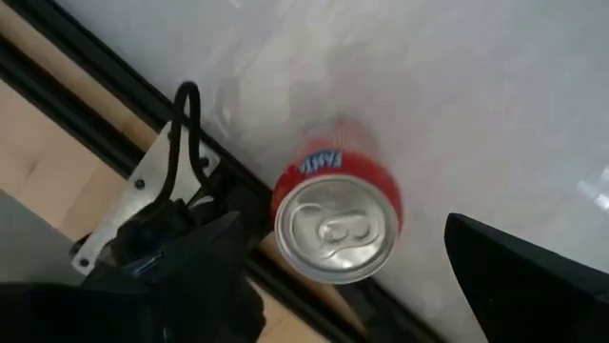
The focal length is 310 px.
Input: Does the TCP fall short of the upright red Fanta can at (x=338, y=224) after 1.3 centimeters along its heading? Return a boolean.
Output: True
